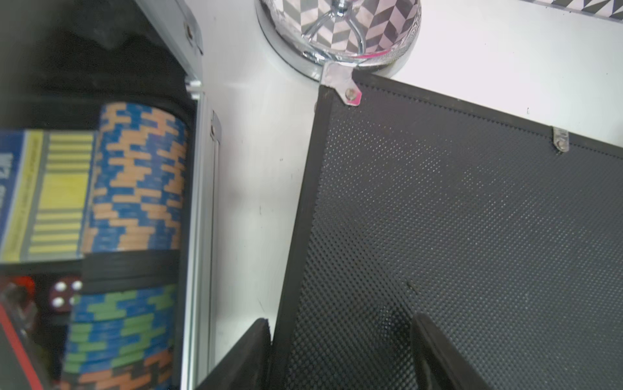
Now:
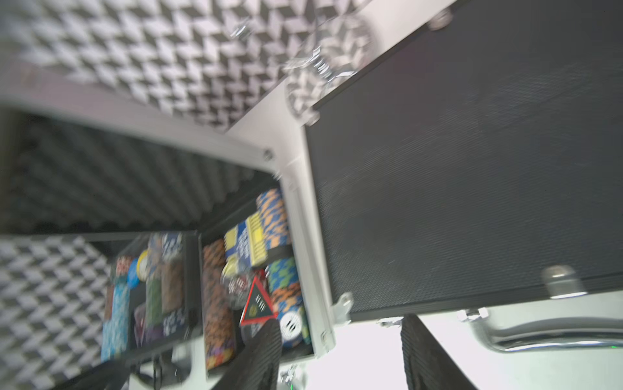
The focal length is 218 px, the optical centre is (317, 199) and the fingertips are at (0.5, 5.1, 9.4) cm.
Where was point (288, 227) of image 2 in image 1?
[185, 211]
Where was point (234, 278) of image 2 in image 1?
out of view
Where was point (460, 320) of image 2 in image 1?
out of view
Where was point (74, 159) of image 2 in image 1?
out of view
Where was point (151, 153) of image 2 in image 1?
out of view
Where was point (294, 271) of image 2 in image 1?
[171, 322]
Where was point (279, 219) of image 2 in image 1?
[167, 186]
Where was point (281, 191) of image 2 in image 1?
[194, 127]
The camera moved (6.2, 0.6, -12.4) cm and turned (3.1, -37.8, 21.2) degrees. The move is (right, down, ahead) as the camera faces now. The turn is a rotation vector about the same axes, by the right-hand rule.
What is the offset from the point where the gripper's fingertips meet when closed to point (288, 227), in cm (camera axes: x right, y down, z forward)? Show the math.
In image 1: (185, 211)
Lens distortion: small
Corrected for the turn = (185, 211) rotated by (-3.1, 37.8, -21.2) degrees = (352, 237)
Shift in x = 352 − 288 = 64 px
Pixels from centre = 352 − 317 = 35 px
Depth = (focal length × move right − pixels from centre × move ahead) ÷ shift = (218 × 6.2 − 35 × (-12.4)) ÷ 64 = (1351.6 − (-434)) ÷ 64 = 1785.6 ÷ 64 = 27.9 cm
Right of the camera ≈ -3.7 cm
Down from the camera ≈ 3.3 cm
Offset = (right, down, depth) − fingertips = (-3.7, 3.3, 27.9) − (0.5, 5.1, 9.4) = (-4.2, -1.8, 18.5) cm
If I closed now, would that point be between the fingertips? no
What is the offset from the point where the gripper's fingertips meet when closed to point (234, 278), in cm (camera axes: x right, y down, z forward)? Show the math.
In image 1: out of view, so can't triangulate
Estimated depth ≈ 29.5 cm
Right of the camera ≈ -11.3 cm
Down from the camera ≈ 9.9 cm
Offset = (right, down, depth) − fingertips = (-11.3, 9.9, 29.5) − (0.5, 5.1, 9.4) = (-11.8, 4.8, 20.1) cm
If I closed now, would that point be between the fingertips? no
